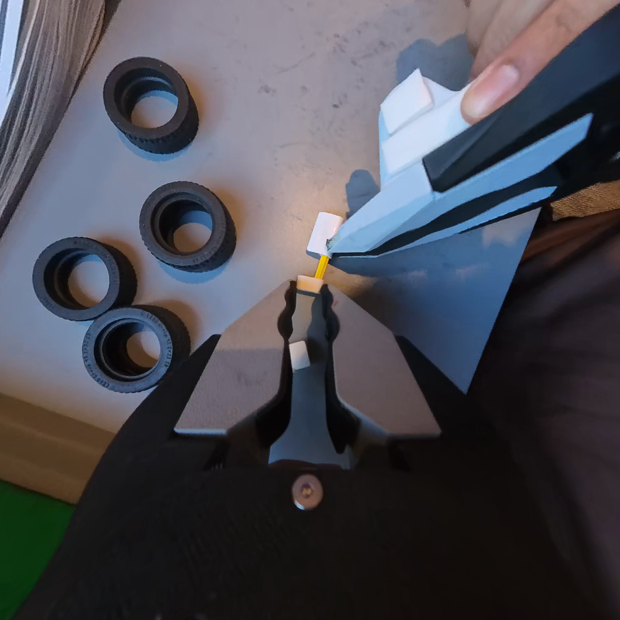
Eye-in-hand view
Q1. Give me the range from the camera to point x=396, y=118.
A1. 0.108 m

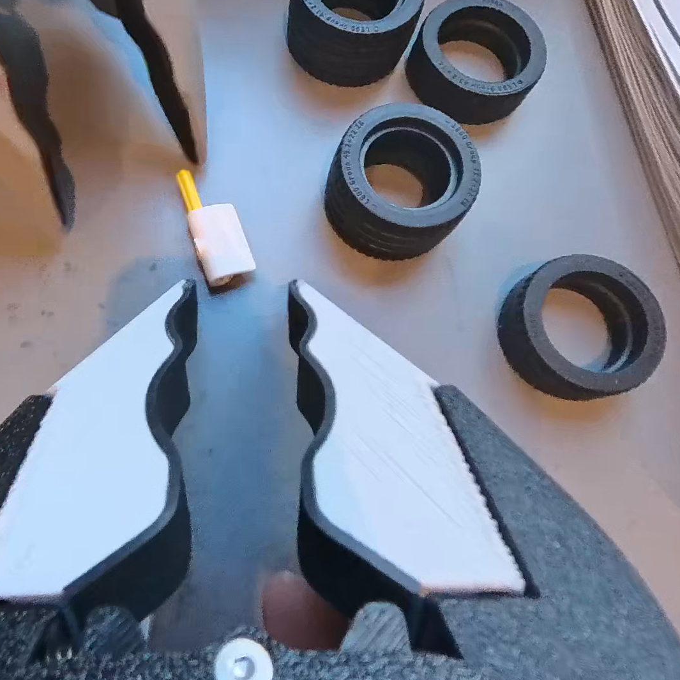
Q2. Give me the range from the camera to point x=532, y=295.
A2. 0.162 m

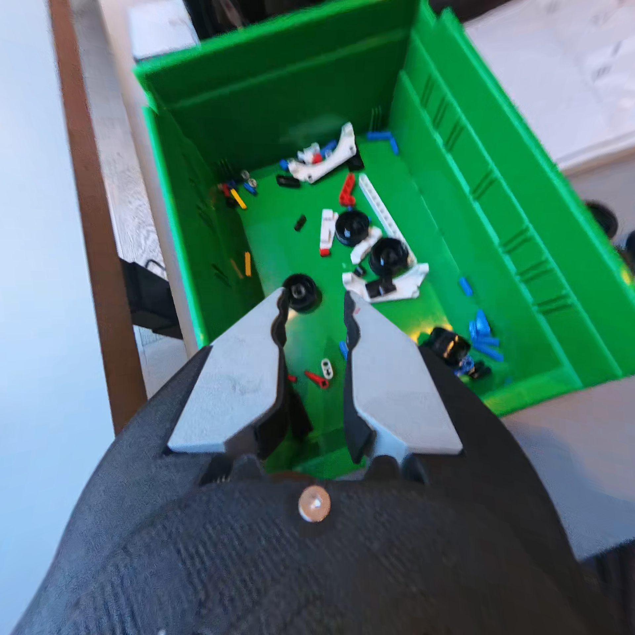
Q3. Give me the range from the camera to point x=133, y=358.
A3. 0.186 m

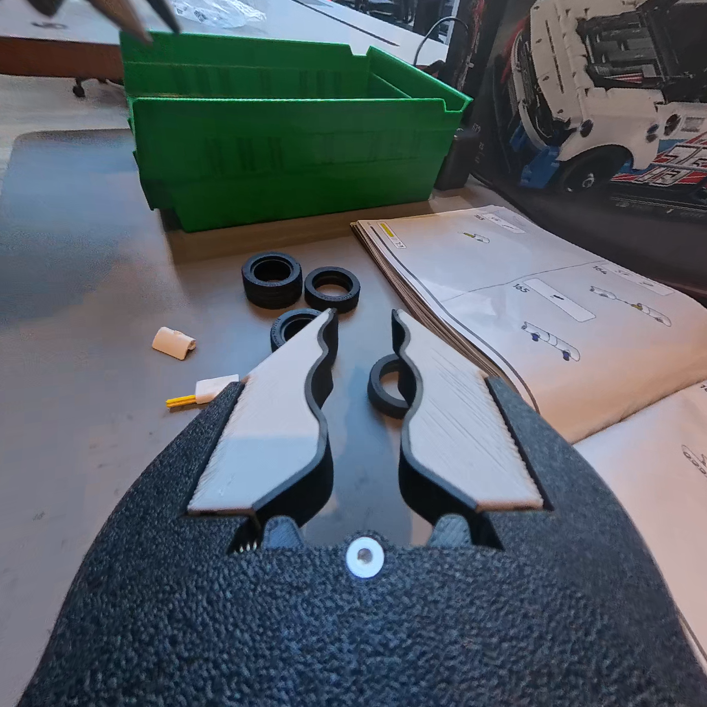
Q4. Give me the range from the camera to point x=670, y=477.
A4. 0.168 m

